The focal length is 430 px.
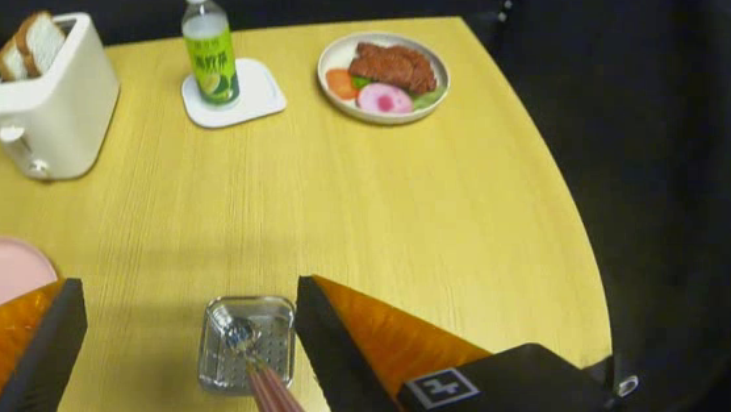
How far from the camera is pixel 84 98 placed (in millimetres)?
465

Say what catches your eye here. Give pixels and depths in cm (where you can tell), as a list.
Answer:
- wire cutlery holder (246,344)
- white coaster (250,100): 58.9 cm
- white toaster (51,109): 38.9 cm
- green bottle (209,48): 47.4 cm
- wooden table (392,225): 50.7 cm

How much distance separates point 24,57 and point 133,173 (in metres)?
0.235

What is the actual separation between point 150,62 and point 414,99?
0.467 metres

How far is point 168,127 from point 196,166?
10.2 cm

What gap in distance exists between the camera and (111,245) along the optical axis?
0.450 meters

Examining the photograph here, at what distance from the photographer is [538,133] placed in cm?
59.7

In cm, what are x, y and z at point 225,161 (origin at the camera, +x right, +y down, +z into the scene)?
(-18.2, -6.6, 53.8)

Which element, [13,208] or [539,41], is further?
[539,41]

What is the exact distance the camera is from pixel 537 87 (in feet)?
3.180

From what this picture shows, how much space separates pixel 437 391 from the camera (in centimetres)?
8.8

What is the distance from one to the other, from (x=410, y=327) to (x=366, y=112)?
47.8 centimetres

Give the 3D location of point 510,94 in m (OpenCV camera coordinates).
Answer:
(0.242, -0.180, 0.640)

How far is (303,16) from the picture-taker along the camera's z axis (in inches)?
31.52

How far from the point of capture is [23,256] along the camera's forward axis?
40.6cm

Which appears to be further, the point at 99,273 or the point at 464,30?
the point at 464,30

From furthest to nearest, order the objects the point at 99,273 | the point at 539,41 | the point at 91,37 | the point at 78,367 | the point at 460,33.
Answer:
the point at 539,41, the point at 460,33, the point at 91,37, the point at 99,273, the point at 78,367

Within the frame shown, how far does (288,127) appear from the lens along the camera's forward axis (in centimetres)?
58.1
